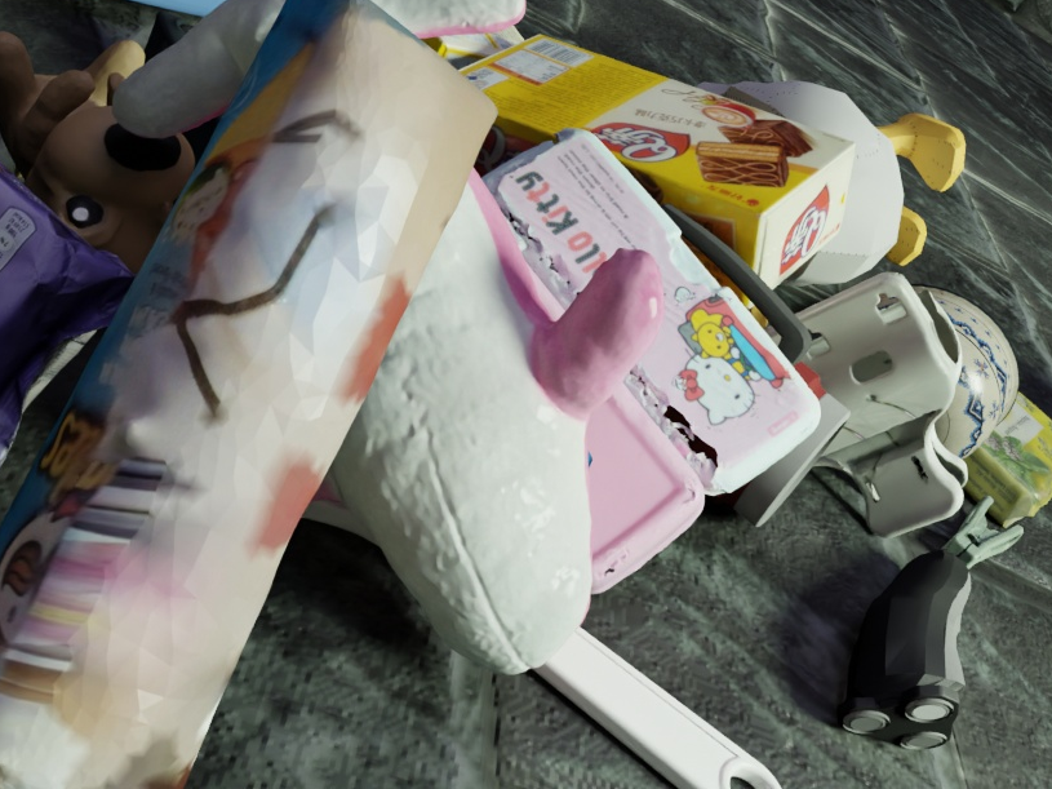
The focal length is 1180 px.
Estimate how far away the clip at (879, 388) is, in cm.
67.9
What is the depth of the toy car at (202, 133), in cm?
59.9
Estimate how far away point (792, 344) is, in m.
0.575
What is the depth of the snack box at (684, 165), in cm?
69.2
